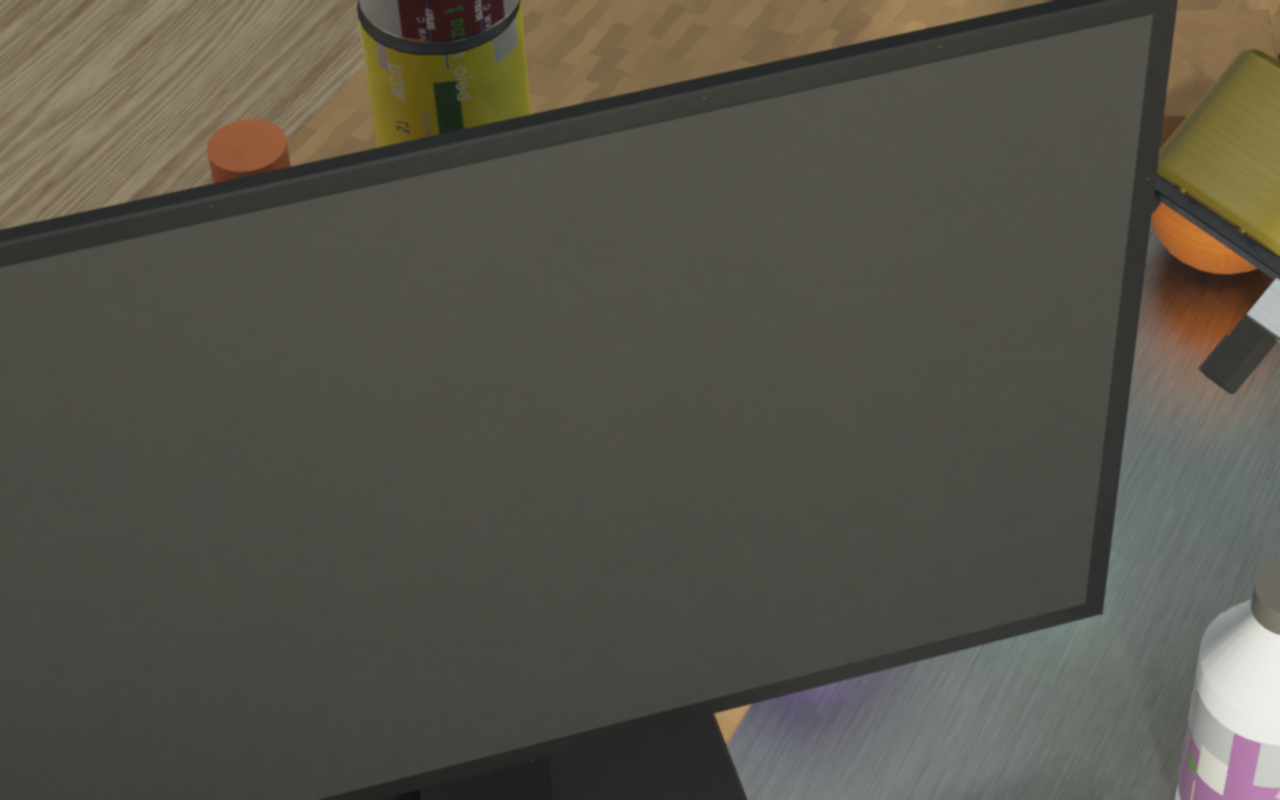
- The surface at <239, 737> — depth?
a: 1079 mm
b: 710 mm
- a
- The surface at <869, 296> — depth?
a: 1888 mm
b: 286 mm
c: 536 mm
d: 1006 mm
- d
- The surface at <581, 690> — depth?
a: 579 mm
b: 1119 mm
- b
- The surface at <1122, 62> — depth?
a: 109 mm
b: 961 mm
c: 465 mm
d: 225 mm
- b
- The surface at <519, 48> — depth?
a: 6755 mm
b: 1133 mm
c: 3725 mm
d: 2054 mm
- b
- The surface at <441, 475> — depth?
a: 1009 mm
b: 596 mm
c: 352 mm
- a
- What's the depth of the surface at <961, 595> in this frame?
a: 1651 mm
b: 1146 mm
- b
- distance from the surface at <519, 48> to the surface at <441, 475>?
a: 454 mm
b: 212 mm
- b
